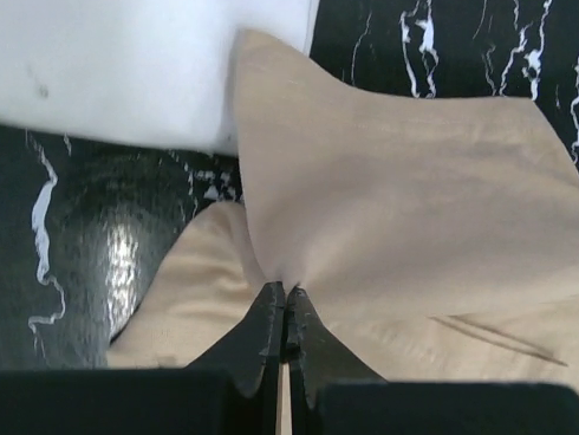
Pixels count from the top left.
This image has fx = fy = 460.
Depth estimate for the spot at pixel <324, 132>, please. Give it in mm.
about 210 millimeters
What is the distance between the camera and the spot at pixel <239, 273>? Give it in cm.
about 22.9 centimeters
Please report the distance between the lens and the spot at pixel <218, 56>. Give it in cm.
about 19.5 centimeters
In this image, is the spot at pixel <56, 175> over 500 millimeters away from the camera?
no
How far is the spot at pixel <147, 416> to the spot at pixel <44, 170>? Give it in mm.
about 214 millimeters
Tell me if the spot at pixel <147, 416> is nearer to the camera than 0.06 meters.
yes
